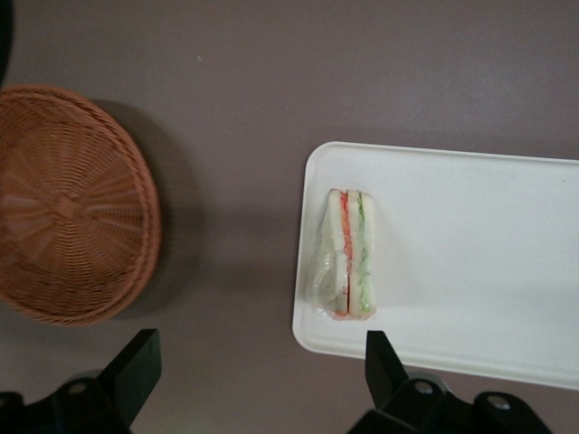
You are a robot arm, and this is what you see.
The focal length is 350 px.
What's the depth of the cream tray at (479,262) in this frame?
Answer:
~40.4 centimetres
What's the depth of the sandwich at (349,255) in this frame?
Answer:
~37.2 centimetres
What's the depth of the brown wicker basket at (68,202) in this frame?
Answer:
~45.6 centimetres
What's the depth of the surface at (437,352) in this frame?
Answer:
~43.4 centimetres
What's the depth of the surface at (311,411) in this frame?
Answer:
~47.9 centimetres
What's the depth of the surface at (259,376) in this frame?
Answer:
~47.9 centimetres
